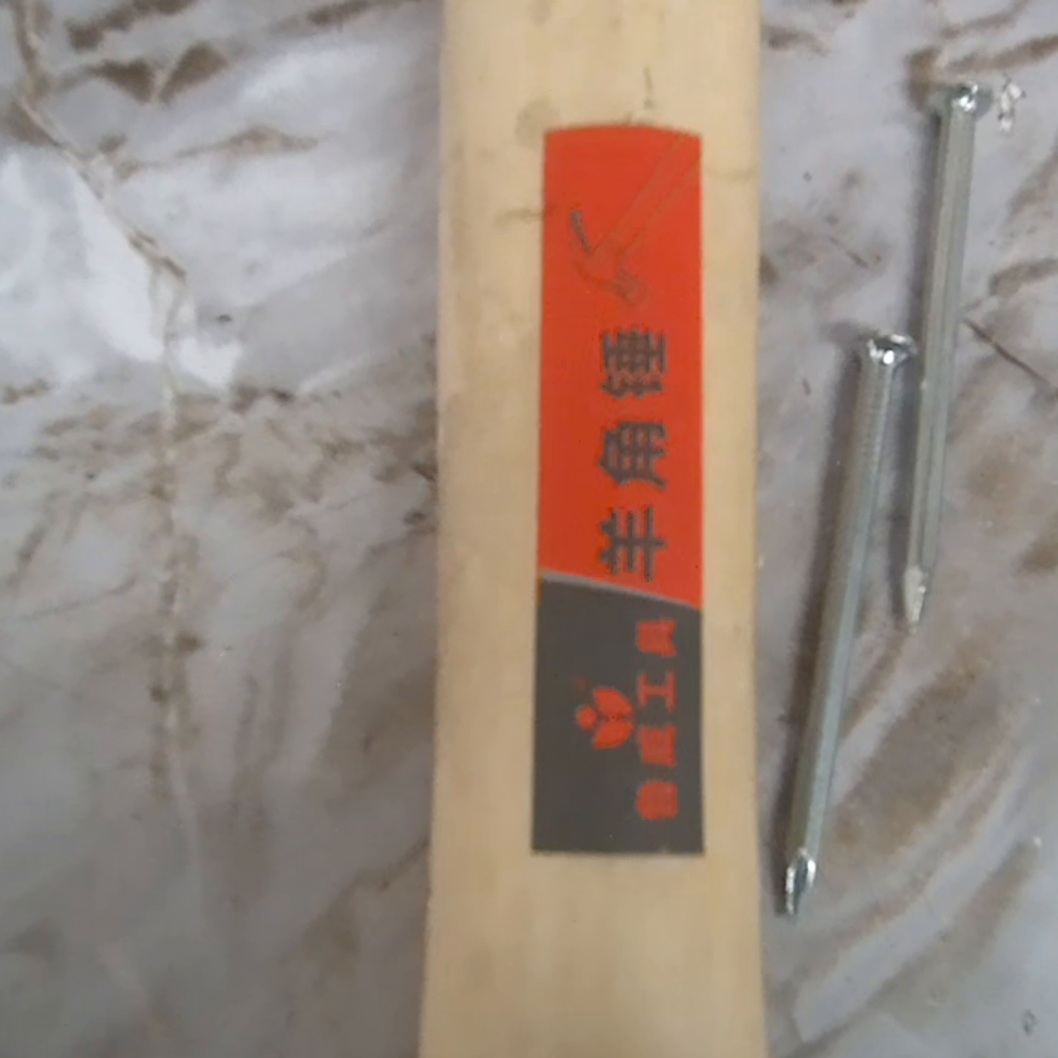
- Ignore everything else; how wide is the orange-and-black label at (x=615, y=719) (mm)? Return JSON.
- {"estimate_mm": 14}
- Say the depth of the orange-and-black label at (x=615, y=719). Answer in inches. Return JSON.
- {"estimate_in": 3.4}
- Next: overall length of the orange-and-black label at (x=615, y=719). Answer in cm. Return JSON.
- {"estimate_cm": 6.2}
